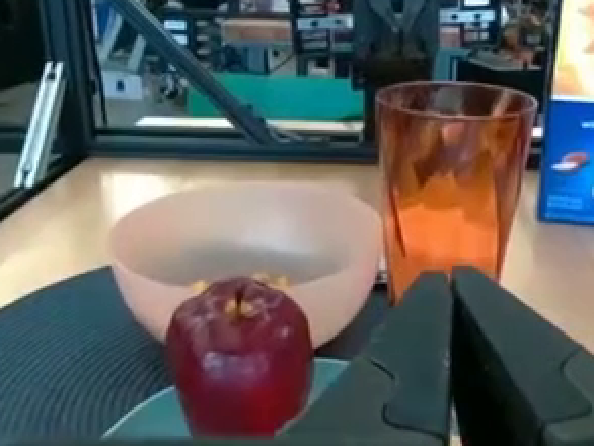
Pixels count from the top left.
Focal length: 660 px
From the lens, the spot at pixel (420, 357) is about 7.2cm away.
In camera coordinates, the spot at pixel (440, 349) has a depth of 7.4cm.
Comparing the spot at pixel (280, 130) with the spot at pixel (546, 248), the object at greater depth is the spot at pixel (280, 130).
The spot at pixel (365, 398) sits 6.4cm from the camera.
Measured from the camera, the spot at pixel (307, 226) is 51.4cm away.
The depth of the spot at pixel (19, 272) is 51.9cm.
